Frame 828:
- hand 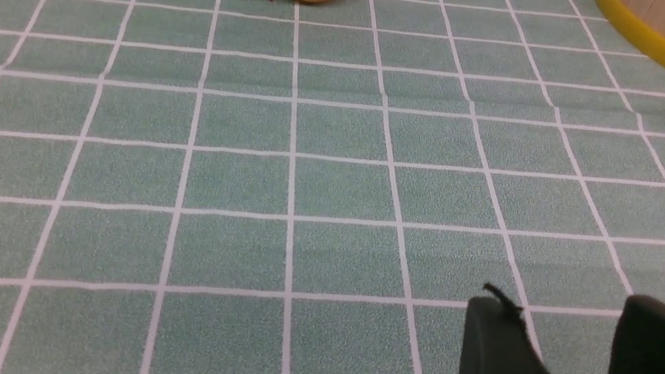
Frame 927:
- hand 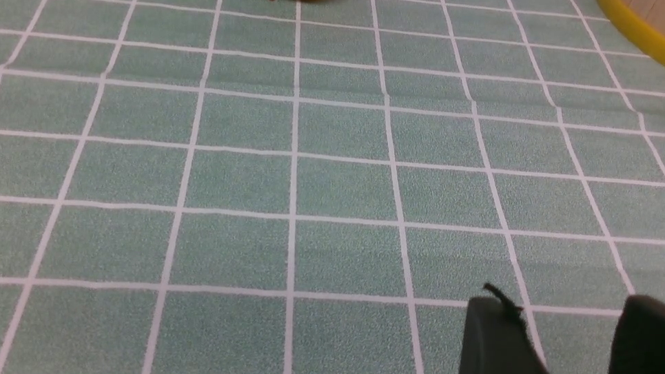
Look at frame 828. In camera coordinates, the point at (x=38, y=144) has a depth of 270 millimetres.
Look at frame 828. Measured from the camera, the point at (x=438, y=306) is 245 millimetres away.
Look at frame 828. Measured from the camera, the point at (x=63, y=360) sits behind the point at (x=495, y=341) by 111 millimetres.
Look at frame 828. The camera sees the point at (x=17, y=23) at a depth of 332 millimetres.
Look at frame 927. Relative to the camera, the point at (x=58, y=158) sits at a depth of 266 millimetres.
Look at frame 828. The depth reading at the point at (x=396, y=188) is 287 millimetres.
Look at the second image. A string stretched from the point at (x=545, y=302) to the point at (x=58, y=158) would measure 213 millimetres.
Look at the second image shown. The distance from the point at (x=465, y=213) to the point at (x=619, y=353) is 168 millimetres.
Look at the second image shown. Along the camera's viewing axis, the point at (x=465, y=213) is 283 millimetres out.
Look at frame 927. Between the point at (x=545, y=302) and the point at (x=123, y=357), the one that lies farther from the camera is the point at (x=545, y=302).
